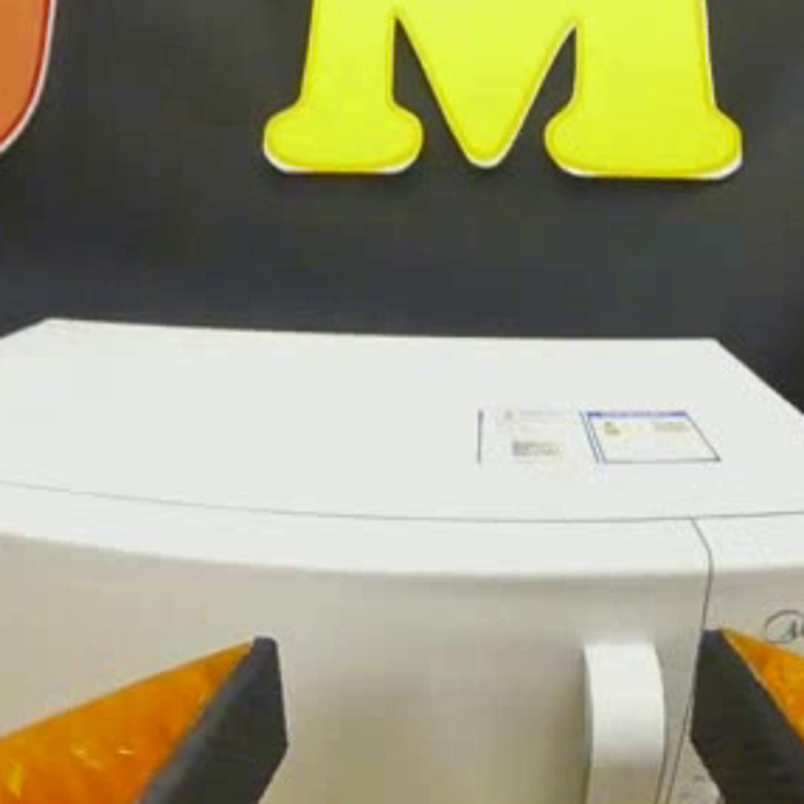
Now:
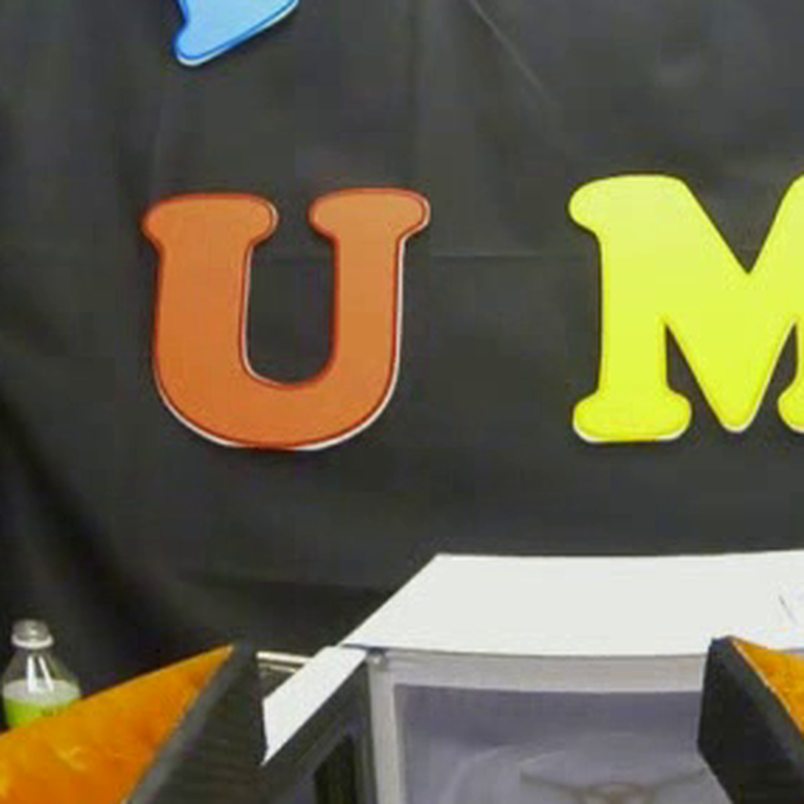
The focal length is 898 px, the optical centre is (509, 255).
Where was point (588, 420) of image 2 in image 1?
[285, 141]
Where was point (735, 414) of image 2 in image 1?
[484, 144]
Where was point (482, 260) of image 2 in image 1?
out of view
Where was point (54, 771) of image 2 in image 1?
on the gripper
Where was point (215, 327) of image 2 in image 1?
out of view
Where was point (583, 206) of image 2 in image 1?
out of view
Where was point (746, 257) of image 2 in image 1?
out of view
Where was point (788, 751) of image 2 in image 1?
on the gripper
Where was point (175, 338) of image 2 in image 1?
out of view
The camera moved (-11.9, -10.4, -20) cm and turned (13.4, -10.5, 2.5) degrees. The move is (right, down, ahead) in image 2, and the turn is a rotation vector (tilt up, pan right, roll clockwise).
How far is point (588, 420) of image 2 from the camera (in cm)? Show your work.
Same point in image 1: (285, 141)
Lens distortion: too large to triangulate
Estimated depth ≈ 80.6 cm
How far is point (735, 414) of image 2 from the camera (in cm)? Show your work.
Same point in image 1: (484, 144)
Lens distortion: too large to triangulate
Estimated depth ≈ 78.8 cm
